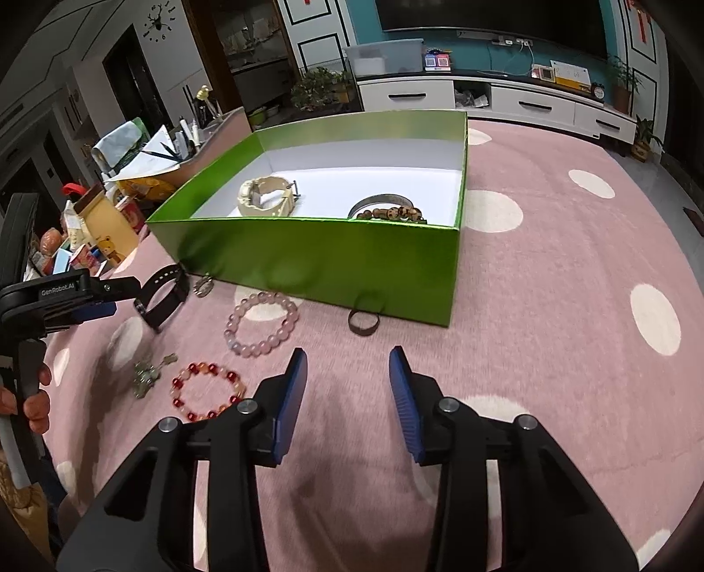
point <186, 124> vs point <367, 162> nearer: Point <367, 162>.
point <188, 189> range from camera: 24.9 cm.
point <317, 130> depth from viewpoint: 29.0 cm.
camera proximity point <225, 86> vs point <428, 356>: Point <428, 356>.
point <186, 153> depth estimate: 40.3 cm.
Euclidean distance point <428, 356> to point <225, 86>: 290.8 cm.
